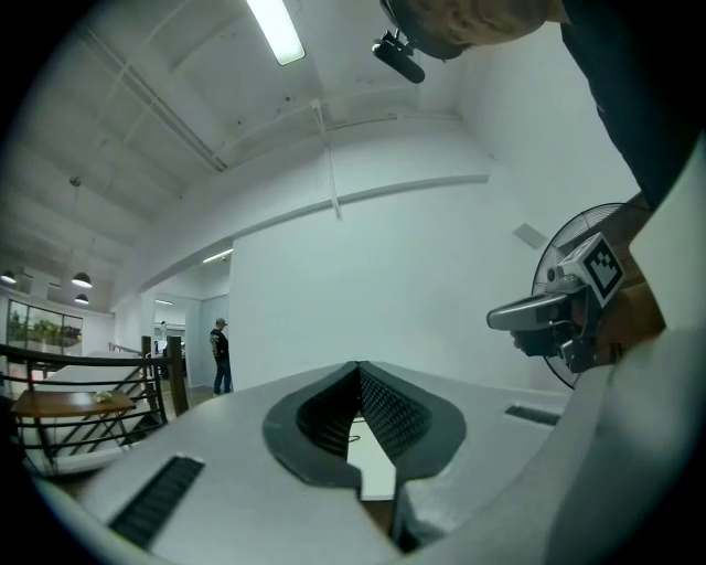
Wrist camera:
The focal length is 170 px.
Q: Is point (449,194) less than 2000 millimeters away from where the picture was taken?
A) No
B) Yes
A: B
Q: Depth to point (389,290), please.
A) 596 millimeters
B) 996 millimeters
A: B
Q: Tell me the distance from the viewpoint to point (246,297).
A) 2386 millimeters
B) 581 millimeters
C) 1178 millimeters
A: C
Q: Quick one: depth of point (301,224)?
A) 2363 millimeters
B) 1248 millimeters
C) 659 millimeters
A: B
